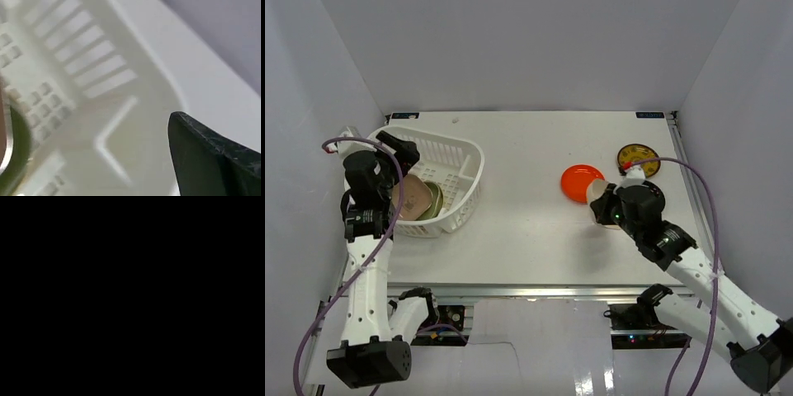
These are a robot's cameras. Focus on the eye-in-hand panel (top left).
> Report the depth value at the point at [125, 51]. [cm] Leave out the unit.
38.6
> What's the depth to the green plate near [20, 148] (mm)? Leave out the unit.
326
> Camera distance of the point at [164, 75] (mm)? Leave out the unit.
375
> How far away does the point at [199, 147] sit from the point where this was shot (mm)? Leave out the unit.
111
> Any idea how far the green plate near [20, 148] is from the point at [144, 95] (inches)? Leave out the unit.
6.3
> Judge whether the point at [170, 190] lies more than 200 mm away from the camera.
Yes
